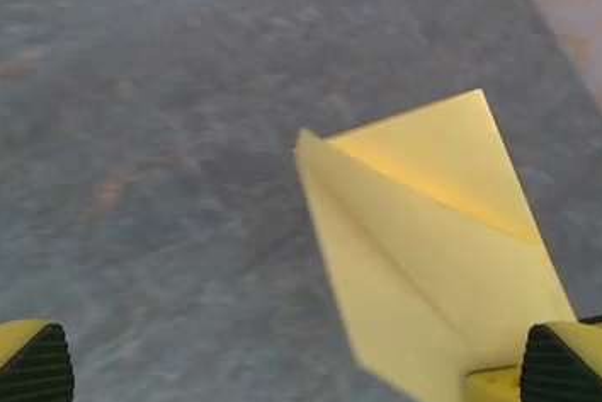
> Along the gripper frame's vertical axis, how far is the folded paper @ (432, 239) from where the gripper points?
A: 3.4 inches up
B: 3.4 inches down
B
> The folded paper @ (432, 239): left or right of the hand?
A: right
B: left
A
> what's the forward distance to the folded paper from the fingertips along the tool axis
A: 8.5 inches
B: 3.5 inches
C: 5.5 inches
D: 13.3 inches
C
